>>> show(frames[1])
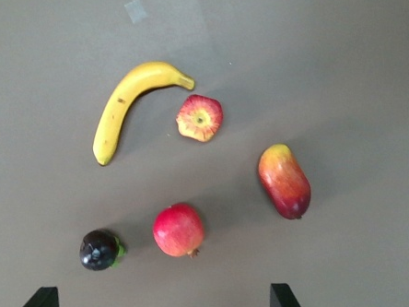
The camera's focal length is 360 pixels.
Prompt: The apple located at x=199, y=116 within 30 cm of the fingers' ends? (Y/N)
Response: N.

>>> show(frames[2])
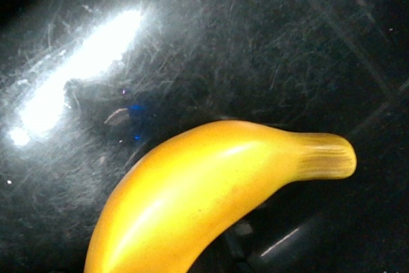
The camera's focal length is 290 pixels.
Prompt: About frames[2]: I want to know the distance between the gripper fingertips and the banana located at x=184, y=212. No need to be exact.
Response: 9 cm.

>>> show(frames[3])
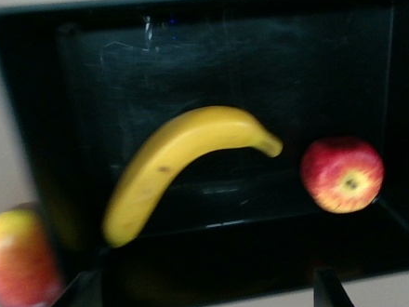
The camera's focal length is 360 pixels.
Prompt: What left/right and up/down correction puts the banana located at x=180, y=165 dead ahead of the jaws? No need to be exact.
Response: Left: 4 cm and up: 3 cm.

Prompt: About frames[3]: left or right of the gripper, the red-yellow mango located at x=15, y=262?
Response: Left.

